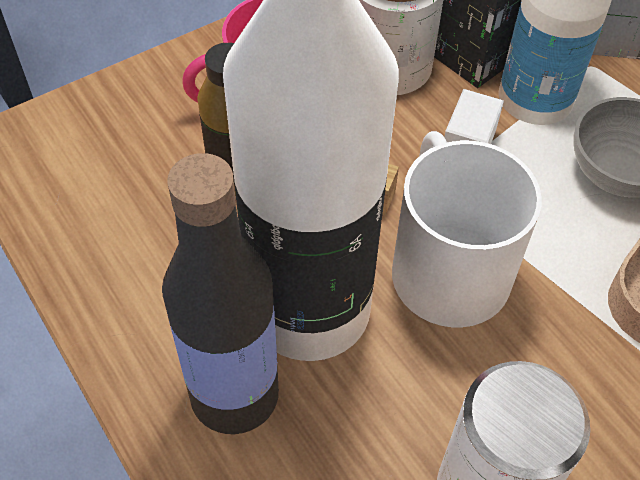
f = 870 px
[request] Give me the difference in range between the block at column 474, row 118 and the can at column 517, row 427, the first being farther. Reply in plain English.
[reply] The depth of the block at column 474, row 118 exceeds that of the can at column 517, row 427 by 23.3 cm.
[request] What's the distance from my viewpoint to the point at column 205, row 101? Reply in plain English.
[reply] Looking through the camera, the point at column 205, row 101 is about 61.4 cm away.
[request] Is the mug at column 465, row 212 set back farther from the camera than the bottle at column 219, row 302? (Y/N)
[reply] Y.
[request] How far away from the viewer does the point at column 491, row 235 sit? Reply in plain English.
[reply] Relative to the camera, the point at column 491, row 235 sits at a depth of 65.2 cm.
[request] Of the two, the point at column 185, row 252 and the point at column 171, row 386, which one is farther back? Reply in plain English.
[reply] Of the point at column 185, row 252 and the point at column 171, row 386, the more distant from the viewpoint is the point at column 171, row 386.
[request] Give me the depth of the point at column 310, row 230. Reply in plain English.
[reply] The distance from the camera to the point at column 310, row 230 is 47.6 cm.
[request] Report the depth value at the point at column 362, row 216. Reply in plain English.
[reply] Along the camera's viewing axis, the point at column 362, row 216 is 48.4 cm out.
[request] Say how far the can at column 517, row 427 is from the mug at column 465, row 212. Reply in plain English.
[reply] The actual distance between the can at column 517, row 427 and the mug at column 465, row 212 is close to 23.2 cm.
